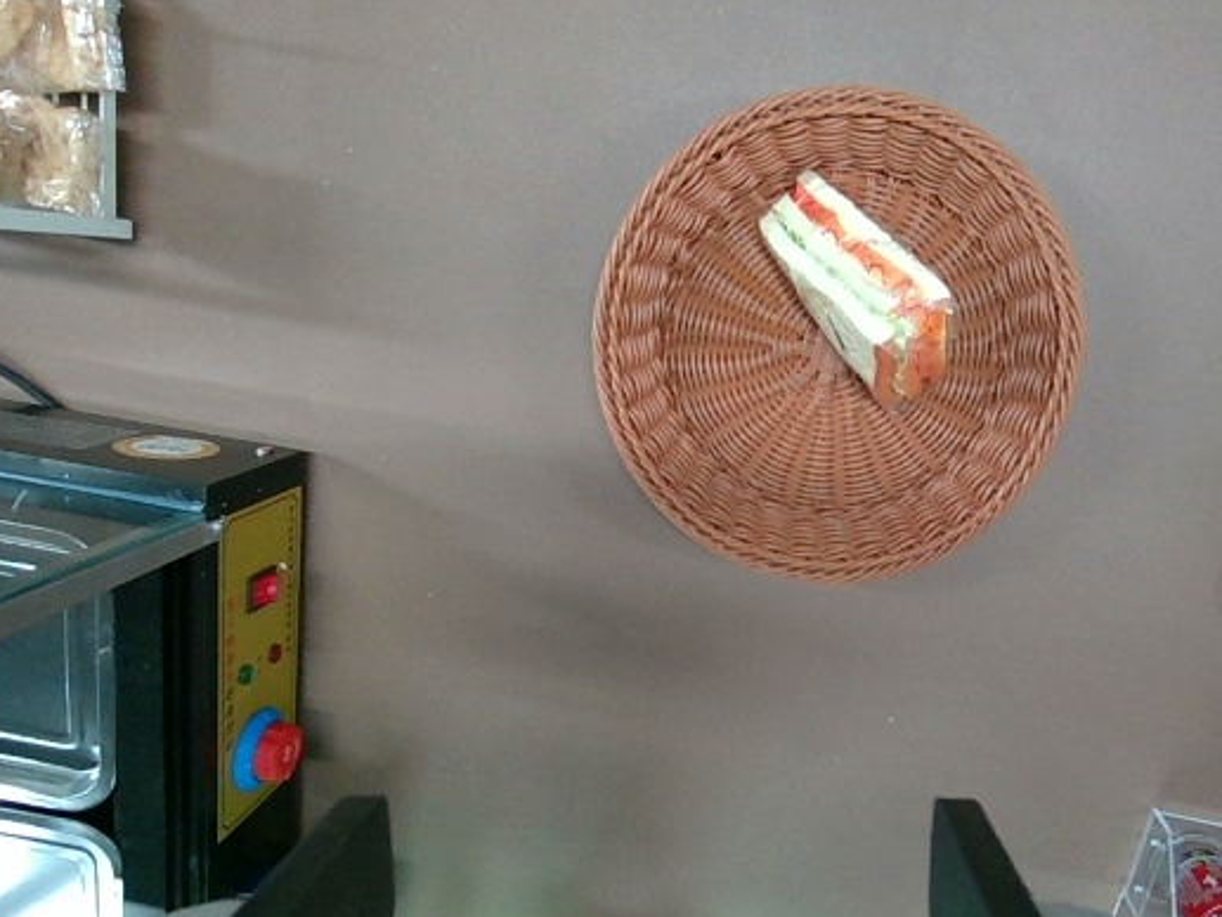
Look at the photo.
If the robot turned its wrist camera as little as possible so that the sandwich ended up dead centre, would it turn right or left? right
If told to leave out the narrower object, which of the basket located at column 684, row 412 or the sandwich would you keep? the basket
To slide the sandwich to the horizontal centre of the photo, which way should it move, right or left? left
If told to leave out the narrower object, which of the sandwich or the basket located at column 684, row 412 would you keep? the basket
